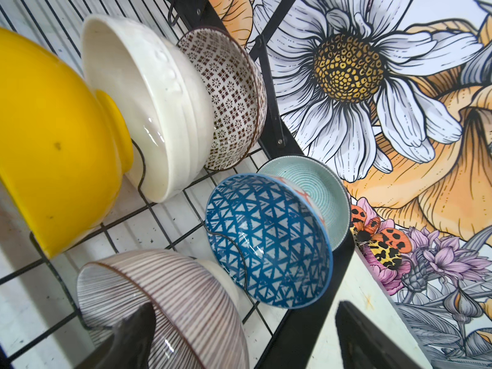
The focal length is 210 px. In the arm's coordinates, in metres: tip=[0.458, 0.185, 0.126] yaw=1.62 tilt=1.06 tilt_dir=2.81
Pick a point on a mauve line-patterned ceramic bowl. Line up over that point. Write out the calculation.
Mauve line-patterned ceramic bowl: at (165, 288)
Spot straight below the gripper: (229, 313)
Offset right in the picture ≈ -0.034 m
Offset up in the picture ≈ 0.010 m
Picture right, in the arm's axes = (cos(yaw), sin(yaw)) = (cos(1.62), sin(1.62)) = (-0.049, 0.999)
Picture up, in the arm's axes = (-sin(yaw), cos(yaw)) = (-0.999, -0.049)
Move = offset right * picture right + offset up * picture up = -0.034 * (-0.049, 0.999) + 0.010 * (-0.999, -0.049) = (-0.008, -0.034) m
New position = tip + move = (0.458, 0.185) + (-0.008, -0.034) = (0.450, 0.151) m
Length of the move = sqrt((-0.008)^2 + (-0.034)^2) = 0.035 m
Lined up already (within 0.02 m)? 0.035 >= 0.02, so no
